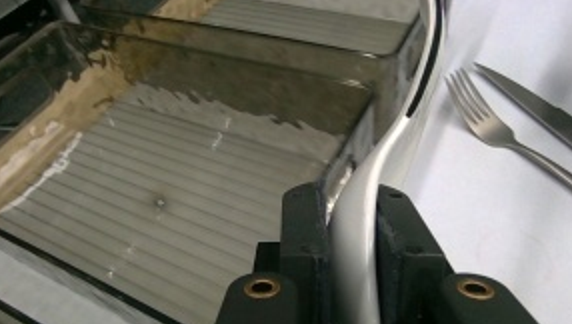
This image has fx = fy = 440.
Does the point at column 215, row 63 or the point at column 113, row 3 sit farther from the camera?
(A) the point at column 113, row 3
(B) the point at column 215, row 63
A
distance from camera to the point at column 25, row 271?
(A) 0.136 m
(B) 0.283 m
(C) 0.066 m
B
I want to know how far the point at column 547, row 107 is from the camera.
(A) 0.159 m
(B) 0.301 m
(C) 0.084 m
(D) 0.045 m
B
